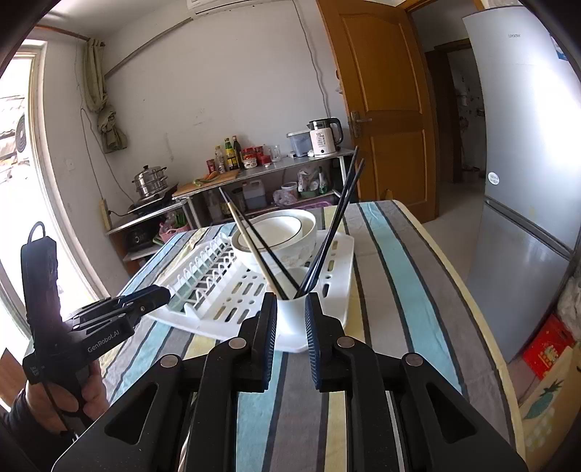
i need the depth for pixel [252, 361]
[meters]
0.074 m.
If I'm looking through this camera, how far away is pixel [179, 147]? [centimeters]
152.7 cm.
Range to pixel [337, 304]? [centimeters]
29.3 cm.
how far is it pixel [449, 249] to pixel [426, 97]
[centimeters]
119.9 cm.
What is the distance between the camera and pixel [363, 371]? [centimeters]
6.3 cm.
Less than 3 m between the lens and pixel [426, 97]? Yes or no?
Yes.
